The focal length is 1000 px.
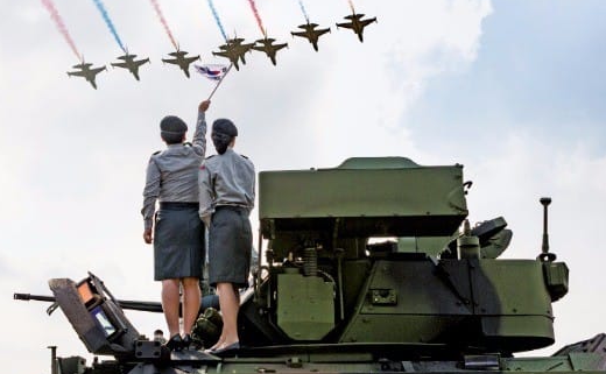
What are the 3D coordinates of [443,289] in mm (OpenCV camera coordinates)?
(1304, 952, 9327)

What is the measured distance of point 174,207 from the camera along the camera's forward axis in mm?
9319

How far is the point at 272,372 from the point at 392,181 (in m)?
2.16

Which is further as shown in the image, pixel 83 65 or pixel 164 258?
pixel 83 65

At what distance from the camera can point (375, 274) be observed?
9.27 meters

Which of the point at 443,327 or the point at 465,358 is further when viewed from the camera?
the point at 443,327

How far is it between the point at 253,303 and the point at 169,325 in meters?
0.86

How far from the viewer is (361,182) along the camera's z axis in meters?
8.85

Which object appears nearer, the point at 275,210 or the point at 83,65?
the point at 275,210

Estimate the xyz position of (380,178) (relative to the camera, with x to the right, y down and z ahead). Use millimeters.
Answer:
(685, -72, 8870)

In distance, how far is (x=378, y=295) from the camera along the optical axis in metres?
9.19

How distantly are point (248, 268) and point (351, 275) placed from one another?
3.29ft

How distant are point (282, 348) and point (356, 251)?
4.88ft

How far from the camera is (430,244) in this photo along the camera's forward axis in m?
12.5

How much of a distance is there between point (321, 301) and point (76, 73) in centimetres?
2864

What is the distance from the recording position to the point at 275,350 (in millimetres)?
8543

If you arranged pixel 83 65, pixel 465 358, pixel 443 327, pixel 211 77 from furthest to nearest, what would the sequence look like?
pixel 83 65
pixel 211 77
pixel 443 327
pixel 465 358

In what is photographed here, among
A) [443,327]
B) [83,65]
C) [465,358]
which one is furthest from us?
[83,65]

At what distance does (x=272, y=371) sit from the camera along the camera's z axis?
7746 millimetres

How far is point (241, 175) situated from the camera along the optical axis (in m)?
9.18

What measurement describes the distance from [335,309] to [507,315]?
1.60 m

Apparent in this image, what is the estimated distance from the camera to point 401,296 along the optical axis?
923 cm

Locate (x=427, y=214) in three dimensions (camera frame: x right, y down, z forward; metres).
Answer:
(1.09, 0.25, 8.81)
